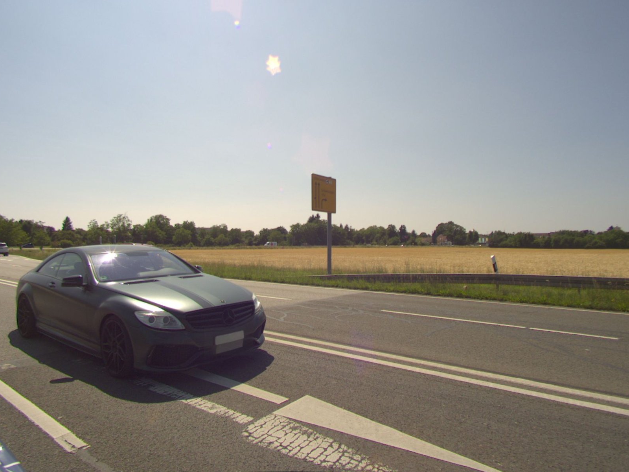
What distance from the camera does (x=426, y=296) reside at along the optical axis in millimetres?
12289

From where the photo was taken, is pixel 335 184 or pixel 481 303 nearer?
pixel 481 303

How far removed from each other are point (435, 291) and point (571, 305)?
11.3 ft

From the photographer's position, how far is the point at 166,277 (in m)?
5.86

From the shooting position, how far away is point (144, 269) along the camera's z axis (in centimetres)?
668

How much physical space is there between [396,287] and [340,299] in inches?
117

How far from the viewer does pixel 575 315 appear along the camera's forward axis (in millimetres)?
8802

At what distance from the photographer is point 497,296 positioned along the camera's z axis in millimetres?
11366

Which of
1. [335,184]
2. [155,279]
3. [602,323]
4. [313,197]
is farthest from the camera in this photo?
[335,184]

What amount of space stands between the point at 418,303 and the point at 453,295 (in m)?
2.31

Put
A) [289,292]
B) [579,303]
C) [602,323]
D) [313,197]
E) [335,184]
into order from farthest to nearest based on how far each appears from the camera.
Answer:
[335,184] > [313,197] > [289,292] > [579,303] > [602,323]

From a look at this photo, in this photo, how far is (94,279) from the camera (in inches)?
265

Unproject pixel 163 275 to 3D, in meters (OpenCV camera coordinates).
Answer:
(-2.41, 0.61, 6.13)

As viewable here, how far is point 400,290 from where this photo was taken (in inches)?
515

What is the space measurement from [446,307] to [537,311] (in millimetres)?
2012

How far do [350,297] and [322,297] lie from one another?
85 cm

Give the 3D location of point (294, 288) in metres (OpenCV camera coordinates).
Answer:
(-0.74, 1.88, 14.34)

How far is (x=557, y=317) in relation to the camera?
27.8ft

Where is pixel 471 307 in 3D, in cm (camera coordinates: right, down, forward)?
(386, 171, 991)

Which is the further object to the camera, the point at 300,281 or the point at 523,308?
the point at 300,281

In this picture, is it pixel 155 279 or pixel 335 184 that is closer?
pixel 155 279

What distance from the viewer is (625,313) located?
31.0ft

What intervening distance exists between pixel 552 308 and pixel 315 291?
22.7 feet
